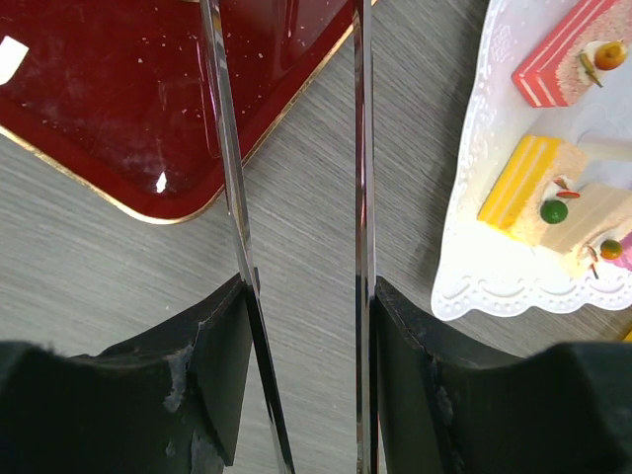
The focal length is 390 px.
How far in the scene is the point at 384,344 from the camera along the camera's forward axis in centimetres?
10.6

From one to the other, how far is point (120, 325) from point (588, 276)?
0.333m

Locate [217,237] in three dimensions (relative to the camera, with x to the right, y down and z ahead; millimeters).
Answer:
(-58, 0, 223)

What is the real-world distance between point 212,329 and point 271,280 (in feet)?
0.500

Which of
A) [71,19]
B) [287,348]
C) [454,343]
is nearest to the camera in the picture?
[454,343]

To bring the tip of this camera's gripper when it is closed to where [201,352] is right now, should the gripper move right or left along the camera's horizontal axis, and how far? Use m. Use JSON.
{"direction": "left", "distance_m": 0.021}

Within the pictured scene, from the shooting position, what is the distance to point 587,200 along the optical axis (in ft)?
0.887

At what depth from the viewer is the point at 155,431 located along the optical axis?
6.1cm

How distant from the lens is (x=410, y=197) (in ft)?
0.824

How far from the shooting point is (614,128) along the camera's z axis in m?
0.274

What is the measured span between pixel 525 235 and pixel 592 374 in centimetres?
23.5

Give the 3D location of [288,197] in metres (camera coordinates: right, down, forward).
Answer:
(-0.017, -0.023, 0.228)

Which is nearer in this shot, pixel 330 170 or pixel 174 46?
pixel 174 46

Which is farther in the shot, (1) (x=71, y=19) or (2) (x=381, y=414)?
(1) (x=71, y=19)

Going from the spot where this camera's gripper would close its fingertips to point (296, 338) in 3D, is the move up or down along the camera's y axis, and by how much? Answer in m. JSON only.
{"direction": "down", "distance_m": 0.050}

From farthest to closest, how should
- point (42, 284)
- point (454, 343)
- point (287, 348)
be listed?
point (287, 348), point (42, 284), point (454, 343)

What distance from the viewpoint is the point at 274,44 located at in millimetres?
198

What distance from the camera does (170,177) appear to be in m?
0.203

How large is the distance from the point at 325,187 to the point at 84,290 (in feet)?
0.484

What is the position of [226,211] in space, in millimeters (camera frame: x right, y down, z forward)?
(-52, -14, 220)

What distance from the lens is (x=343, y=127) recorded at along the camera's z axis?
8.82 inches

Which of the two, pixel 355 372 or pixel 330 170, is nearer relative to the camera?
pixel 330 170

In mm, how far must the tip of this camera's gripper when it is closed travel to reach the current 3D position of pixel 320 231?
94

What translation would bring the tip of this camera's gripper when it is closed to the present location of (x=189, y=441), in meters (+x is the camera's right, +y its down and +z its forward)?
(-0.022, 0.021, -0.076)

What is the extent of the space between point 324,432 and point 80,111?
0.868 feet

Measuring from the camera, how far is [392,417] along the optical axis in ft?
0.315
